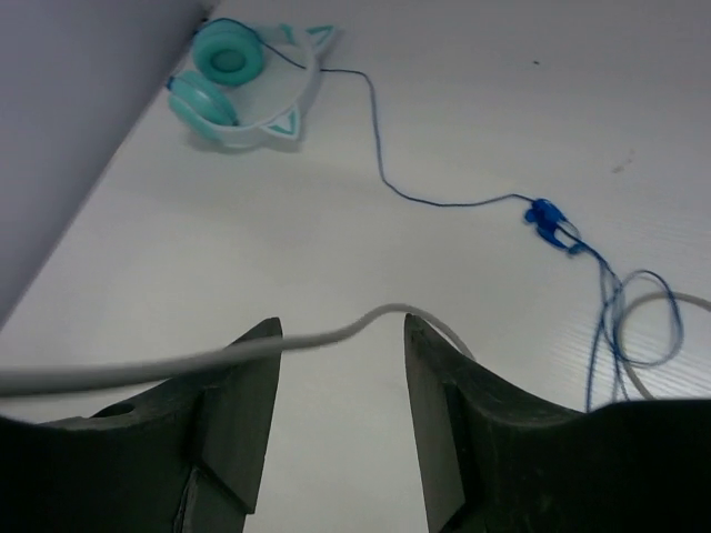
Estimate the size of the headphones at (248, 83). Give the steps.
Physical size ≈ 17.9 cm
Edge pixels: (170, 78), (317, 89)
Size in the image = √((317 - 170)² + (89 - 78)²) = 147 px
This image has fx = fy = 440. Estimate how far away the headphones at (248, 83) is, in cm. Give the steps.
Depth = focal length × physical size / size in the image = 440 × 17.9 / 147 = 53.6 cm
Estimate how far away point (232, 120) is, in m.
0.543
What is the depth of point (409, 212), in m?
0.420
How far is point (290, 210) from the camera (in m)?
0.477
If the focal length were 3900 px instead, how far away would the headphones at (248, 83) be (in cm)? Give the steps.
Depth = focal length × physical size / size in the image = 3900 × 17.9 / 147 = 474.9 cm
